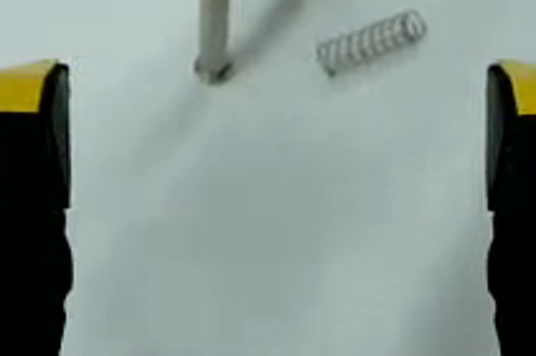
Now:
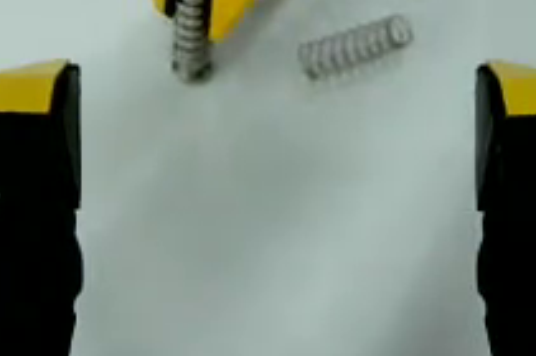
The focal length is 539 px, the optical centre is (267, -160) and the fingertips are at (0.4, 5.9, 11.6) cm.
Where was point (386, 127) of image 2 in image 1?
[402, 119]
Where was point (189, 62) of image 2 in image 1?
[210, 62]
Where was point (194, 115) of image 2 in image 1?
[214, 116]
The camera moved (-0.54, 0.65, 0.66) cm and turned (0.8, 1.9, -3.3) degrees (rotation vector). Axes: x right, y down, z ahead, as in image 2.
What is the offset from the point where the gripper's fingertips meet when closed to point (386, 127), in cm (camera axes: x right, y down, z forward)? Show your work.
Same point in image 1: (402, 119)
Lens distortion: noticeable, but triangulation still works here
With the camera's turn undone = (402, 119) rotated by (-0.8, -1.9, 3.3) degrees = (368, 133)
Shift in x = 368 - 386 = -18 px
Pixels from centre = 368 - 267 = 101 px
Depth = (focal length * move right - pixels from centre * move ahead) / shift = (539 * (-0.54) - 101 * 0.66) / (-18) = (-291.06 - 66.66) / (-18) = -357.72 / (-18) = 19.9 cm
Right of the camera ~ 5.0 cm
Down from the camera ~ 12.0 cm
From the fingertips = (right, down, depth) - fingertips = (5.0, 12.0, 19.9) - (0.4, 5.9, 11.6) = (4.6, 6.1, 8.3) cm
Would closing now pinch that exact spot? no
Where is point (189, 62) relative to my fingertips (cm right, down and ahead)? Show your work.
Same point in image 1: (210, 62)
Lens distortion: too large to triangulate
Depth by eye ~ 19.8 cm
Right of the camera ~ -3.1 cm
Down from the camera ~ 8.7 cm
From the fingertips = (right, down, depth) - fingertips = (-3.1, 8.7, 19.8) - (0.4, 5.9, 11.6) = (-3.5, 2.8, 8.2) cm
Would closing now pinch that exact spot? no
